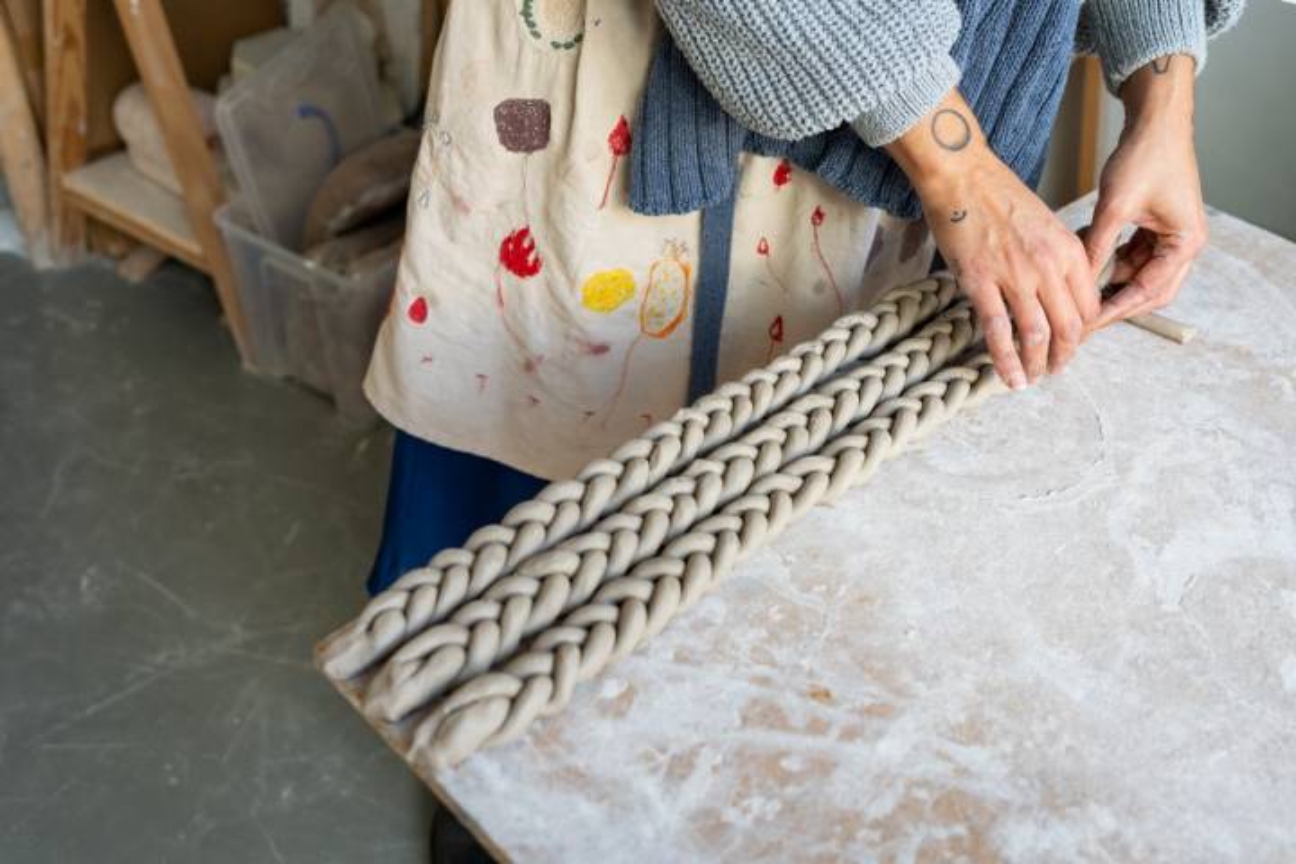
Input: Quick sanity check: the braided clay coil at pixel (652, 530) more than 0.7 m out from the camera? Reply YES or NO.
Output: YES.
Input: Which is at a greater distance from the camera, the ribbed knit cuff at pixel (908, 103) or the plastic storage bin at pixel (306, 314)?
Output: The plastic storage bin is more distant.
